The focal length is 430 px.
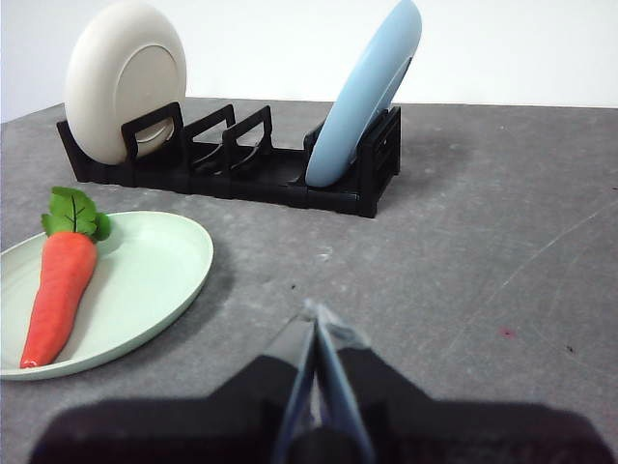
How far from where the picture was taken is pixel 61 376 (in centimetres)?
28.4

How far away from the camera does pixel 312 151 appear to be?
390 mm

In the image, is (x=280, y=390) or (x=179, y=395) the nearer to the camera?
(x=280, y=390)

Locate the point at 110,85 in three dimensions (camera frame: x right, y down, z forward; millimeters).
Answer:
(-215, -151, 456)

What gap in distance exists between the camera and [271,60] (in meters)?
0.788

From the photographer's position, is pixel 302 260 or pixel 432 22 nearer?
pixel 302 260

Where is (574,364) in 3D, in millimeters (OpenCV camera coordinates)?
(153, 80, 260)

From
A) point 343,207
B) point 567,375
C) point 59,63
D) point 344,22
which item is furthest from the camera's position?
point 59,63

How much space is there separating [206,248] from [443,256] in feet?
0.650

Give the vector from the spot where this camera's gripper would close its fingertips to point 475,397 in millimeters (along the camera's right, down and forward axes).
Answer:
(90, 68, 113)

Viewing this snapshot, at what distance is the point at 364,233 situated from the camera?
1.325 ft

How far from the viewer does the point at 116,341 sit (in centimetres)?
30.1

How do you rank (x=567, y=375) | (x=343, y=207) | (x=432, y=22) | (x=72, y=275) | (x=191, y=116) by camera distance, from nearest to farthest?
(x=567, y=375) → (x=72, y=275) → (x=343, y=207) → (x=432, y=22) → (x=191, y=116)

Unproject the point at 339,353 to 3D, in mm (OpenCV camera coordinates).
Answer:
(5, 28, 98)

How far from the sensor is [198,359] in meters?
0.289

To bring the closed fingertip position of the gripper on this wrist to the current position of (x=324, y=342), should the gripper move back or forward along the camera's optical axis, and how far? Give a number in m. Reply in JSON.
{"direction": "back", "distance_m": 0.030}

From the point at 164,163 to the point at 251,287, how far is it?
28.1cm

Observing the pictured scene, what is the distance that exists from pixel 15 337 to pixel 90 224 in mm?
109

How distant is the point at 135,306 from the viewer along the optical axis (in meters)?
0.333

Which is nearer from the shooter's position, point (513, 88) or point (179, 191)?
point (179, 191)

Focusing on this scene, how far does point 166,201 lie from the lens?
49.4 cm

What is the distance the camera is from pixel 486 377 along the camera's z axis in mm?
258

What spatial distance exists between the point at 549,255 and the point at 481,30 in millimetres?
438

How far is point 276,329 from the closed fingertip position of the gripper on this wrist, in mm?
180

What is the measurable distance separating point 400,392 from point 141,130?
1.712ft

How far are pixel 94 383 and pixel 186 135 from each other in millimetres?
281

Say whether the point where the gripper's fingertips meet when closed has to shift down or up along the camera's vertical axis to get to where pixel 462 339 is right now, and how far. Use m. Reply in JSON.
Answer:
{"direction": "down", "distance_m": 0.045}
